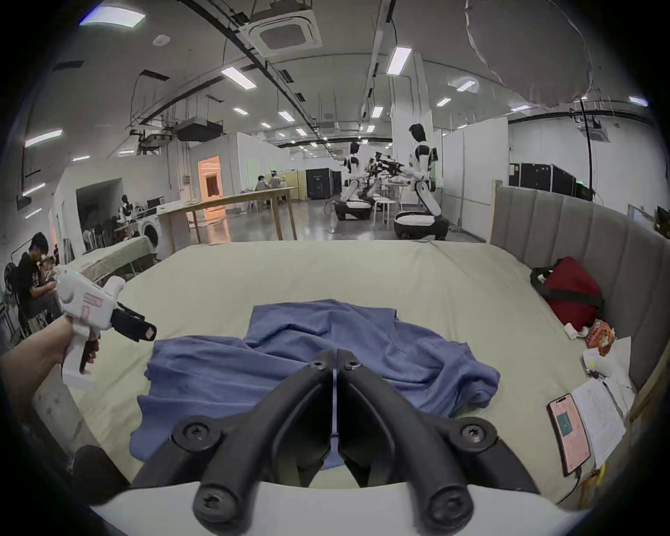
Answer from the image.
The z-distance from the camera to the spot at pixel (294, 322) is 42 centimeters.
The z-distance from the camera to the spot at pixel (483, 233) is 227 centimeters.
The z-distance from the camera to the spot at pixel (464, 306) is 44 centimeters.
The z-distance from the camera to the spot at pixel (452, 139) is 259 centimeters.
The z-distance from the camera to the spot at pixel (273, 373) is 30 centimeters.
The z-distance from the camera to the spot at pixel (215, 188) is 627 centimeters.
